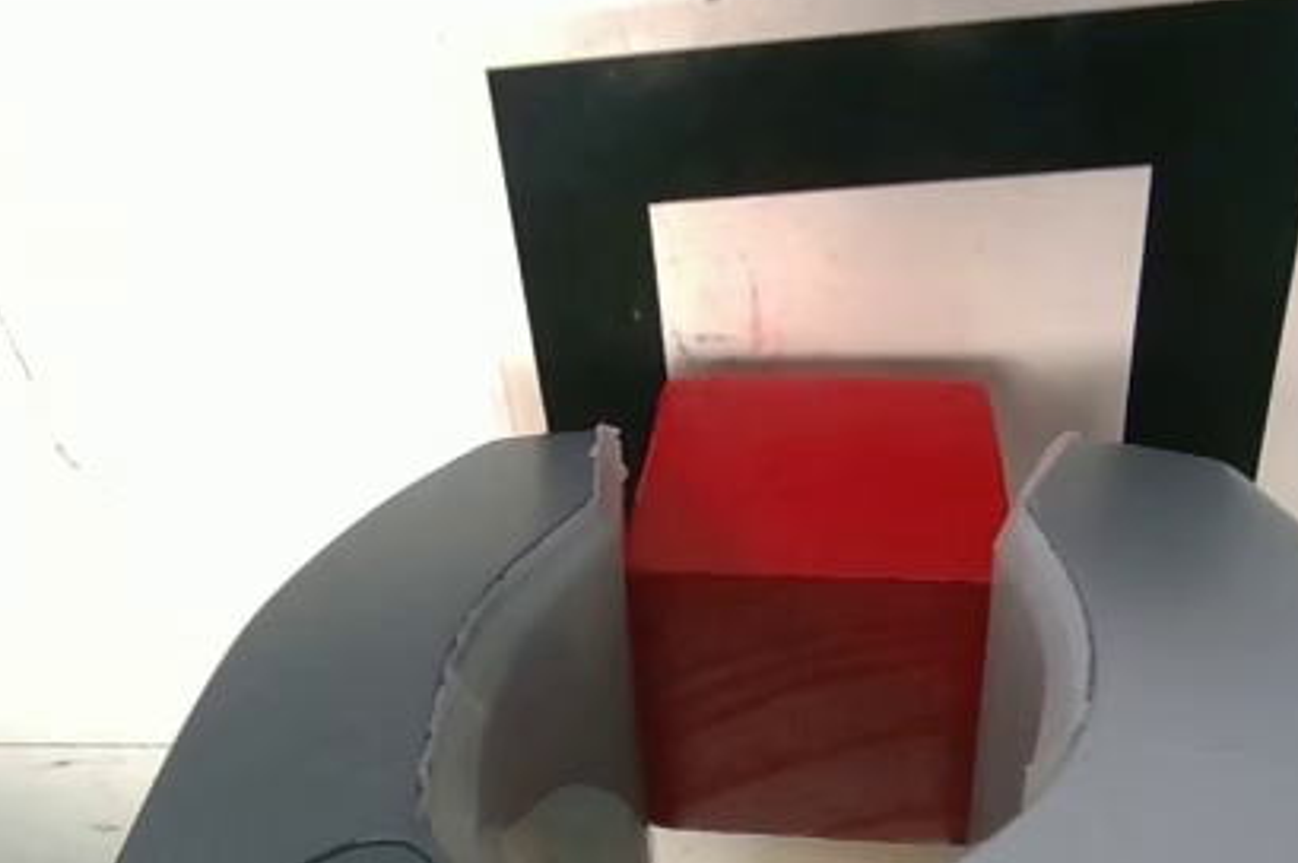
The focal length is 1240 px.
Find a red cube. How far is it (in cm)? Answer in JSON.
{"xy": [823, 629], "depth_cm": 12.2}
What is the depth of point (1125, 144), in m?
0.147
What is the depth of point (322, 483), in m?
0.189
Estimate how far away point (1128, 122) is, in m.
0.146
